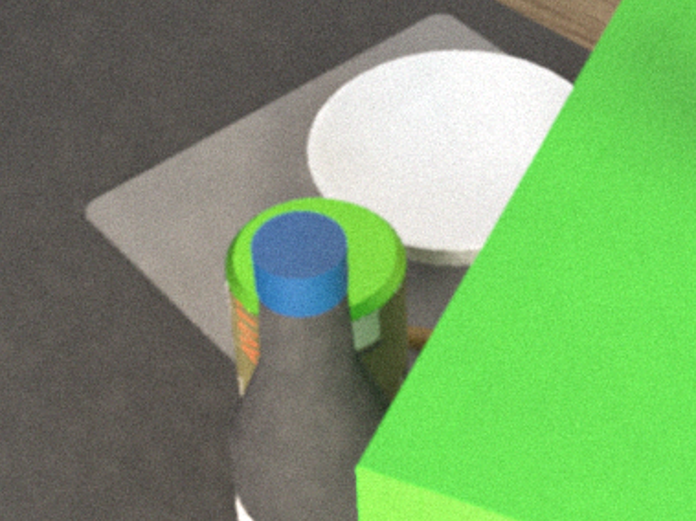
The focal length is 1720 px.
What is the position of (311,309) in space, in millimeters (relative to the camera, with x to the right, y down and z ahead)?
(-11, 15, 532)

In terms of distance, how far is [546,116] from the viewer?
2.886ft

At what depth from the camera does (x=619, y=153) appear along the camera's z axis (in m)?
0.467

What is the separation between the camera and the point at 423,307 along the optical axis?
82.4 cm

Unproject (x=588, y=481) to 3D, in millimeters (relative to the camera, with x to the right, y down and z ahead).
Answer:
(54, 50, 390)

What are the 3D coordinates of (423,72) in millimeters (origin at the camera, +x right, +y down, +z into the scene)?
(39, -97, 893)

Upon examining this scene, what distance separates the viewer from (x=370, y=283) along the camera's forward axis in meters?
0.684

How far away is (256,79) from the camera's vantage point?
95.2 centimetres

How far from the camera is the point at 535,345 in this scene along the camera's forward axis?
16.52 inches

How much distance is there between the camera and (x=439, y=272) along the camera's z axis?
0.840 meters

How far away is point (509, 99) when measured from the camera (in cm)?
89.0

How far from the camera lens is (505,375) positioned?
413 mm
